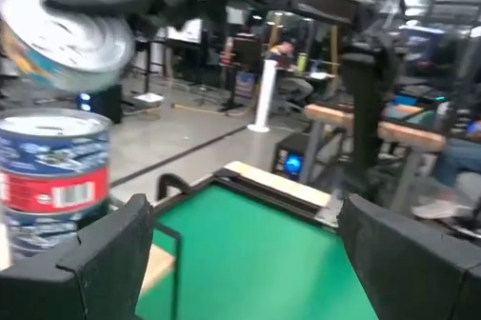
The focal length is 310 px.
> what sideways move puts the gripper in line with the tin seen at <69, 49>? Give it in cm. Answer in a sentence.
Relative to the jaws, the side-to-side position of the tin seen at <69, 49> is 11.5 cm left.
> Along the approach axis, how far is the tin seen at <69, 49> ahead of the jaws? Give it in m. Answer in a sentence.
The forward distance from the fingertips along the gripper's axis to the tin seen at <69, 49> is 0.132 m.
